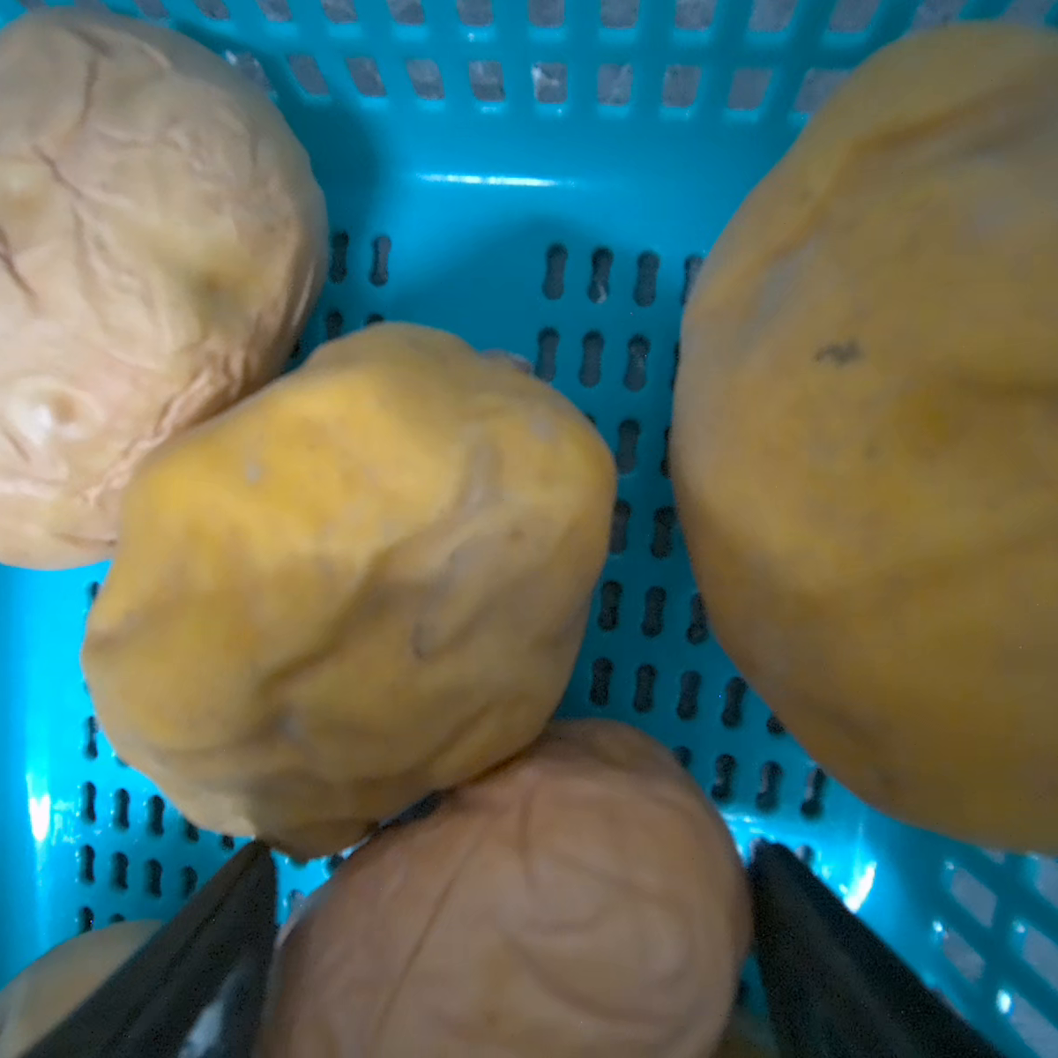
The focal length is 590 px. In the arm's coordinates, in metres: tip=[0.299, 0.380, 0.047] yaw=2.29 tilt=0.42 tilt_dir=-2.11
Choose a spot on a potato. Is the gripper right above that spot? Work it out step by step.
Potato: pixel (80, 270)
Going straight down, the gripper lands at: (527, 868)
Gap right in the image ~ -0.058 m
Gap up in the image ~ 0.083 m
Image right, in the arm's axes = (cos(yaw), sin(yaw)) = (cos(2.29), sin(2.29)) = (-0.659, 0.752)
Image up, in the arm's axes = (-sin(yaw), cos(yaw)) = (-0.752, -0.659)
Move = gap right * image right + gap up * image up = -0.058 * (-0.659, 0.752) + 0.083 * (-0.752, -0.659) = (-0.024, -0.098) m
Goal = tip + move = (0.299, 0.380) + (-0.024, -0.098) = (0.275, 0.282) m
Distance to move = sqrt((-0.024)**2 + (-0.098)**2) = 0.101 m
Lined up (within 0.02 m)? 0.101 >= 0.02, so no
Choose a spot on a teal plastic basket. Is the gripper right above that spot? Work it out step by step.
Teal plastic basket: pixel (545, 145)
Going straight down, the gripper lands at: (527, 868)
Gap right in the image ~ -0.001 m
Gap up in the image ~ 0.115 m
Image right, in the arm's axes = (cos(yaw), sin(yaw)) = (cos(2.29), sin(2.29)) = (-0.659, 0.752)
Image up, in the arm's axes = (-sin(yaw), cos(yaw)) = (-0.752, -0.659)
Move = gap right * image right + gap up * image up = -0.001 * (-0.659, 0.752) + 0.115 * (-0.752, -0.659) = (-0.086, -0.077) m
Goal = tip + move = (0.299, 0.380) + (-0.086, -0.077) = (0.213, 0.303) m
Distance to move = sqrt((-0.086)**2 + (-0.077)**2) = 0.115 m
Lined up (within 0.02 m)? 0.115 >= 0.02, so no
